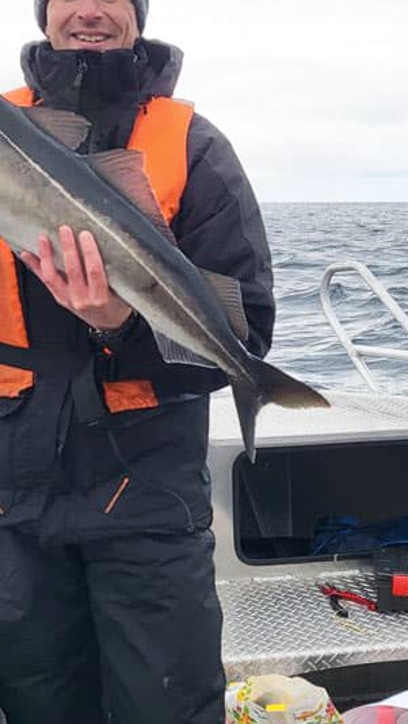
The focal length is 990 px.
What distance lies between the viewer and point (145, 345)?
8.75 feet

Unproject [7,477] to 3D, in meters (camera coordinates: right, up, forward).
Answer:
(-0.51, -0.30, 2.61)

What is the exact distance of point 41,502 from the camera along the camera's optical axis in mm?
2619

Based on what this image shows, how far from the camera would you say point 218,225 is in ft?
8.93

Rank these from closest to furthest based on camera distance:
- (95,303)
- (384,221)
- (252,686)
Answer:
(95,303) < (252,686) < (384,221)

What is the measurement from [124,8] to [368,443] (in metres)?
2.62

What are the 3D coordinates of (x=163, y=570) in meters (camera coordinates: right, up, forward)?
(-0.11, -0.54, 2.64)

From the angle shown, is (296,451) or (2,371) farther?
(296,451)

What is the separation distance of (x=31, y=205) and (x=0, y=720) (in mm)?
2026

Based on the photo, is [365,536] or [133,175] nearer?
[133,175]

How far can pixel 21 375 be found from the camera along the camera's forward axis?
2.67 m

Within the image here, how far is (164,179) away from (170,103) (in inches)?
11.1

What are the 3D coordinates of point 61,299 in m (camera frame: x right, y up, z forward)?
(-0.34, 0.15, 2.37)

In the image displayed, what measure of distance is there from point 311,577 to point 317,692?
3.79 ft

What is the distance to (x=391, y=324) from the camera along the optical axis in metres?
17.2

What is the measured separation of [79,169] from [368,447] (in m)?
2.98

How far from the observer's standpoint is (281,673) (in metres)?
4.13

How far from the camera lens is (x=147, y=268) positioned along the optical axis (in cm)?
243

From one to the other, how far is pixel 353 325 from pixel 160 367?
14684mm

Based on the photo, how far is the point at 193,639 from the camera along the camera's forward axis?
2.68 meters

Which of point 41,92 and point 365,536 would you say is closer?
point 41,92

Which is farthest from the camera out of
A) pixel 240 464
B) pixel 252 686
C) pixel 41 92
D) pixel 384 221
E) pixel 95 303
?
pixel 384 221

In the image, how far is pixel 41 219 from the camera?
2.33 m
